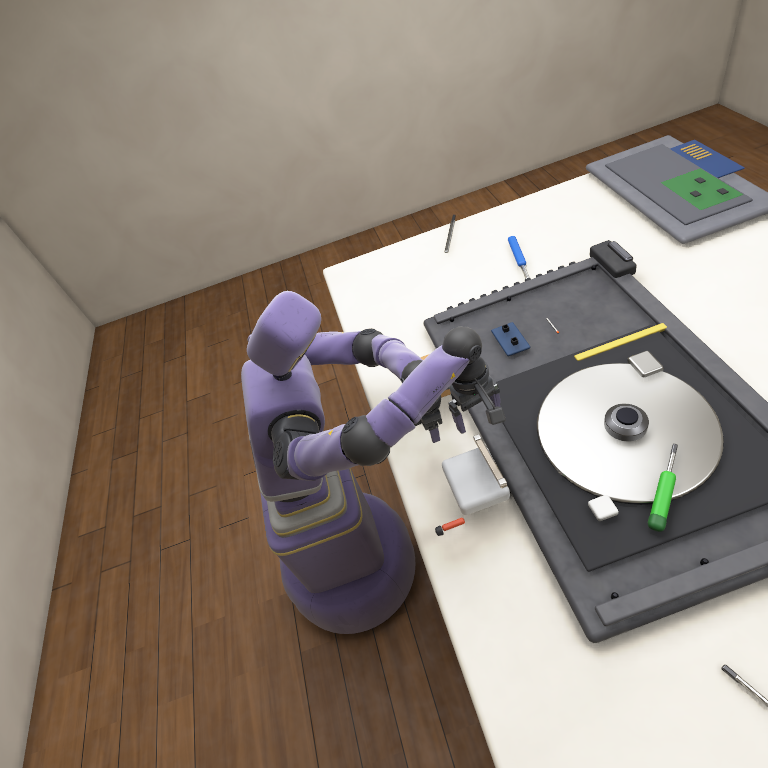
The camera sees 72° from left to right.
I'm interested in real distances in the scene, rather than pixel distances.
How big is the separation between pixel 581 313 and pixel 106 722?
188.1 cm

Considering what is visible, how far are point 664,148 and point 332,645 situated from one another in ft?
6.22

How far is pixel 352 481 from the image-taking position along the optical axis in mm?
1461

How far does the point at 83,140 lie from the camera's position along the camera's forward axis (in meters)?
2.48

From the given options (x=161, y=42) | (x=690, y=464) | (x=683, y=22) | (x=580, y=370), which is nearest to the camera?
(x=690, y=464)

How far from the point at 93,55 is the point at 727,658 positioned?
9.610 feet

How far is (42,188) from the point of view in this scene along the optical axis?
2574 mm

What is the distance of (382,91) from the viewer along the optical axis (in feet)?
8.81

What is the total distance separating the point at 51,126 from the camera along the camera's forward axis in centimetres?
240.9

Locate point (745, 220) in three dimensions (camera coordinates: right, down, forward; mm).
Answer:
(964, -436, 1420)

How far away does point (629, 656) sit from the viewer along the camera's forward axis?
84.9 centimetres

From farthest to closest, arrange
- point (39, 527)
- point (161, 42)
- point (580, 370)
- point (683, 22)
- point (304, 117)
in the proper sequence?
1. point (683, 22)
2. point (304, 117)
3. point (161, 42)
4. point (39, 527)
5. point (580, 370)

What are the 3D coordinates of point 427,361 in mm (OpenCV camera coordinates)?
(70, -36, 855)

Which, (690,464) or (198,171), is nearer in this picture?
(690,464)

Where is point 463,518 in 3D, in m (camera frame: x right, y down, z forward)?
(0.150, 0.254, 1.006)

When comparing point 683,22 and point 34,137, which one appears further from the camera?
point 683,22

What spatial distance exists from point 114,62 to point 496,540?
2.54 meters

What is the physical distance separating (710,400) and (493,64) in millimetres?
2371

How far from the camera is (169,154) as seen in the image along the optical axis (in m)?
2.62

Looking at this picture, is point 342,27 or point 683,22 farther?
point 683,22

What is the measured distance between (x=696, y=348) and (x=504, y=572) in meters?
0.65

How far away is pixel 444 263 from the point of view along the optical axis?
1.61 m

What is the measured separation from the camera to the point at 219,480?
2.21 m
